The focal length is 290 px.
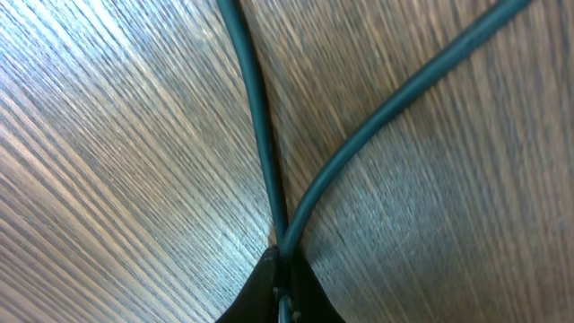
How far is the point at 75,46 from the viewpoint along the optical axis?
6.8cm

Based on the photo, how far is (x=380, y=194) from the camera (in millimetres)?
77

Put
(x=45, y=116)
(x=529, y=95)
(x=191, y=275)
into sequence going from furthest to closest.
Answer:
(x=191, y=275) > (x=45, y=116) > (x=529, y=95)

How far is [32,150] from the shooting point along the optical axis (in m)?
0.087

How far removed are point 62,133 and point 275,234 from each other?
6.8cm

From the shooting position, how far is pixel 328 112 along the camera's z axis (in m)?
0.067

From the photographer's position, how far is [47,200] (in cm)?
9.8

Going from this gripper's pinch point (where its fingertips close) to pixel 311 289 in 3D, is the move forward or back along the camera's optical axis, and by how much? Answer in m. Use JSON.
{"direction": "back", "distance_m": 0.029}

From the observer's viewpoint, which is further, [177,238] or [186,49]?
[177,238]

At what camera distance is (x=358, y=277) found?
94 mm

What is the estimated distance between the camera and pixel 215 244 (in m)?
0.096

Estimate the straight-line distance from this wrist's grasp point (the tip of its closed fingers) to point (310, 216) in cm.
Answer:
2.4

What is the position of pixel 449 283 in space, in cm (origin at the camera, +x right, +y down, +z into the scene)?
(5.0, 3.8, 9.0)

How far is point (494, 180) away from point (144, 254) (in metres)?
0.111

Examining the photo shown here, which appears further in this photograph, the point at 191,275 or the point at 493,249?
the point at 191,275

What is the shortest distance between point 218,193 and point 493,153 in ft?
0.233

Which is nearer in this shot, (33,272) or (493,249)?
(493,249)

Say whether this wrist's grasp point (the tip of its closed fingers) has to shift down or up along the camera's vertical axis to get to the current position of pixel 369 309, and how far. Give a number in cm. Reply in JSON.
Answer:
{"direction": "down", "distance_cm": 1.8}

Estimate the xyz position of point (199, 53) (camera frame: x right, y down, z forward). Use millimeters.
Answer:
(-20, -24, 65)

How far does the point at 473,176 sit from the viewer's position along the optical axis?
70 mm

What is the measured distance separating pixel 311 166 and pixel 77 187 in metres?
0.076

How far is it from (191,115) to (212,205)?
29 millimetres

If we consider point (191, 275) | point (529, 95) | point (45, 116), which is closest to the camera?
point (529, 95)

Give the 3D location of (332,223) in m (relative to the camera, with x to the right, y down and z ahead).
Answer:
(0.013, 0.018, 0.084)

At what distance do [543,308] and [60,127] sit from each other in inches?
6.05

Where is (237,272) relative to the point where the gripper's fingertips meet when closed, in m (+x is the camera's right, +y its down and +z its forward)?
(-0.017, 0.005, 0.007)

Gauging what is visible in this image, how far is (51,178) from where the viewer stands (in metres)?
0.092
